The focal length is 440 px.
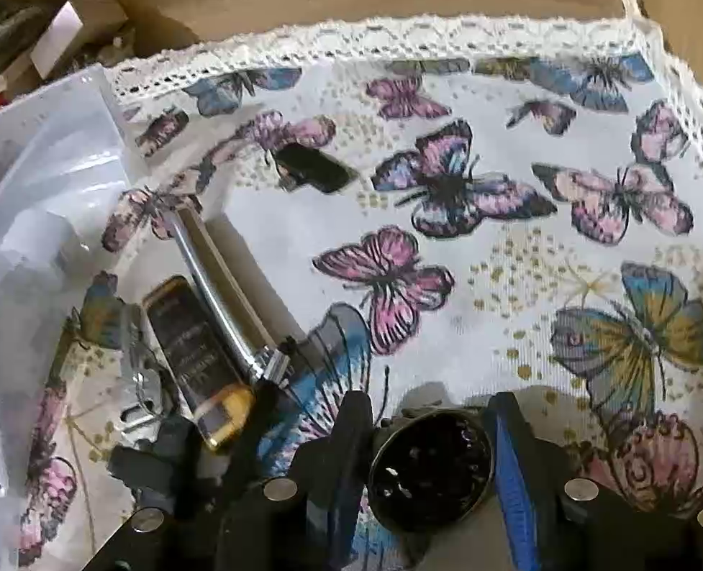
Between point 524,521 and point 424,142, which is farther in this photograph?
point 424,142

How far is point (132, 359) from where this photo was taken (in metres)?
0.165

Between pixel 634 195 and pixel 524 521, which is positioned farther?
pixel 634 195

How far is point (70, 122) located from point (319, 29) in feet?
0.576

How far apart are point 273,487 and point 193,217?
151 millimetres

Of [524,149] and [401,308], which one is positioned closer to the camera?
[401,308]

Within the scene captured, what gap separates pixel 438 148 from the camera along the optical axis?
20.7 cm

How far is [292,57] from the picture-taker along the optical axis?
0.284 metres

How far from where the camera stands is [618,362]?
0.399 feet

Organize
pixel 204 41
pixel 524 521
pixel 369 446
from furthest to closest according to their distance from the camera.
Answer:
pixel 204 41 → pixel 369 446 → pixel 524 521

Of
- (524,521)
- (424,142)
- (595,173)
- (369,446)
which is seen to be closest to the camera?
(524,521)

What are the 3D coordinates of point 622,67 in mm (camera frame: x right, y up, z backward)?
(165, 143, -218)

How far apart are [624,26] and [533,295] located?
0.223m

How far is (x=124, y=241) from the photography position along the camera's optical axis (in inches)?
8.25

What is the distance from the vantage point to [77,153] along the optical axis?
238 millimetres

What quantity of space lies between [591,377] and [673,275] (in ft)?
0.197

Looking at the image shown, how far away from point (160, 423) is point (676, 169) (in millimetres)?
256

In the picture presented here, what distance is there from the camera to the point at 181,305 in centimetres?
16.8

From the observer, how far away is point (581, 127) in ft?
0.658

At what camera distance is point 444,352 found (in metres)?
0.143

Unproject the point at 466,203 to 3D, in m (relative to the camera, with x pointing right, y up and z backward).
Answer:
(0.048, 0.035, -0.182)

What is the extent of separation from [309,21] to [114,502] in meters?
0.369

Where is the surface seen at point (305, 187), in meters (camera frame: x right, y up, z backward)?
(-0.023, 0.047, -0.208)
